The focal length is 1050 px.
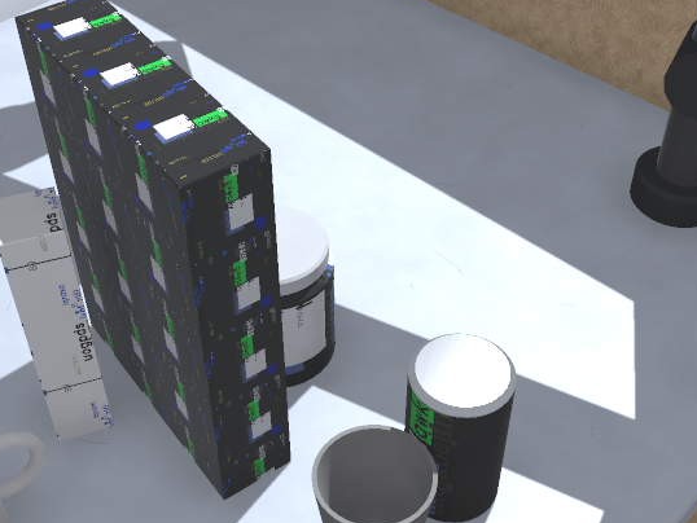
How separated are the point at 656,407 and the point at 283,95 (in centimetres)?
49.2

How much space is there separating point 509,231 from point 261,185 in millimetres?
399

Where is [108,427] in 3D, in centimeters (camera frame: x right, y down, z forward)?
(-17.3, 12.0, 75.4)

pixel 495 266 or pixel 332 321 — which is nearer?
pixel 332 321

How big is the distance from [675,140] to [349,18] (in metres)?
0.430

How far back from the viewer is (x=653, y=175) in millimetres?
907

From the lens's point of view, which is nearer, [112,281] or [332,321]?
[112,281]

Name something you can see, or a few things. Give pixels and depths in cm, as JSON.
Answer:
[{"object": "box", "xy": [167, 233], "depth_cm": 56.5}, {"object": "can", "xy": [461, 420], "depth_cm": 61.7}, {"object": "cup", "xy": [373, 495], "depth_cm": 68.3}]

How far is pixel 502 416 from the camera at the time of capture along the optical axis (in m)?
0.629

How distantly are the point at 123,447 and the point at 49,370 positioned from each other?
0.085m

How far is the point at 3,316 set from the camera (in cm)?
83.5

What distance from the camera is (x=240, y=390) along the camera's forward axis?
64.9 cm

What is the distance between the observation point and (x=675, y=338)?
81.7 cm

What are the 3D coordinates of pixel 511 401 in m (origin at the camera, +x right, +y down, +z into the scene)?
(0.098, 0.085, 0.631)

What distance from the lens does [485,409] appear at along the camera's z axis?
61.6cm

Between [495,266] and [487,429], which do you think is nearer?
[487,429]

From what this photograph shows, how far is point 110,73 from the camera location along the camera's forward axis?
1.943ft

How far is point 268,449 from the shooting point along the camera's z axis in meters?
0.708
